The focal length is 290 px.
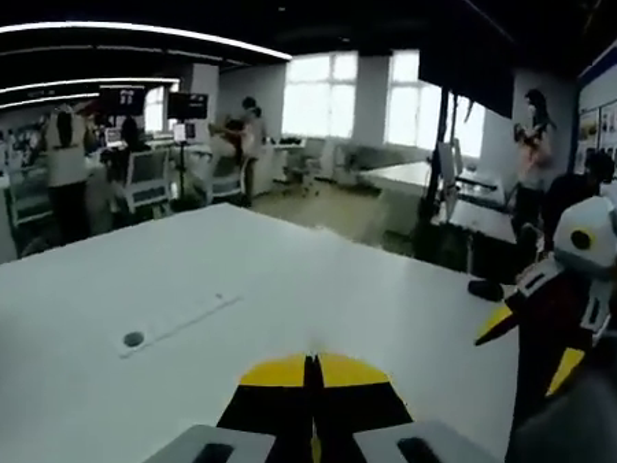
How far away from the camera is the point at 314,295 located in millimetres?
633

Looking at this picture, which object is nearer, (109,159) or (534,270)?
(534,270)

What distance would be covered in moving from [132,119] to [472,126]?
4518 mm

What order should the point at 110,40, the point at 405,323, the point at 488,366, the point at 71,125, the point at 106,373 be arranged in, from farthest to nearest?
1. the point at 110,40
2. the point at 71,125
3. the point at 405,323
4. the point at 488,366
5. the point at 106,373

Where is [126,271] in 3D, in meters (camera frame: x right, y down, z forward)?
(-0.469, 0.109, 0.643)

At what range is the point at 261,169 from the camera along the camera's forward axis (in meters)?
4.131

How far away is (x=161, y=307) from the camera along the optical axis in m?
0.535

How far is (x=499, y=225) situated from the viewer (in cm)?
85.8

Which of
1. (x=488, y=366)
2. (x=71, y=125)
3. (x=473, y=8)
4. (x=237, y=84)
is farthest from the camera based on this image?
(x=237, y=84)

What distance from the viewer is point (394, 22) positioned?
333.8 cm

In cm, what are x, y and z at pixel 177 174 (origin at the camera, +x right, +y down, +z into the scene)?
(-194.6, -82.8, 395.1)

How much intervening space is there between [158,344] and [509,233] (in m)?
1.008

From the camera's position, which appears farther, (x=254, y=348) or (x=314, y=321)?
(x=314, y=321)

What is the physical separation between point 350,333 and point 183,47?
6.184 meters

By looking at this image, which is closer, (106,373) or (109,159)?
(106,373)

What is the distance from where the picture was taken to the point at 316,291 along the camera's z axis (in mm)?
651

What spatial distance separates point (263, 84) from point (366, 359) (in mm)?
6396

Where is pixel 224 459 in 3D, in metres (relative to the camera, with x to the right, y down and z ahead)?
(-0.019, 0.052, 0.049)

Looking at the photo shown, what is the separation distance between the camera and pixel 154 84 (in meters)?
5.402

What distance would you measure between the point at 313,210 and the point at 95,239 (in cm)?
319.4

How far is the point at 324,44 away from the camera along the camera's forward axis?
14.961 ft

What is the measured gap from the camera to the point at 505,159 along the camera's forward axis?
3.560 metres

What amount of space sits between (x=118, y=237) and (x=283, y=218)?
8.808 ft
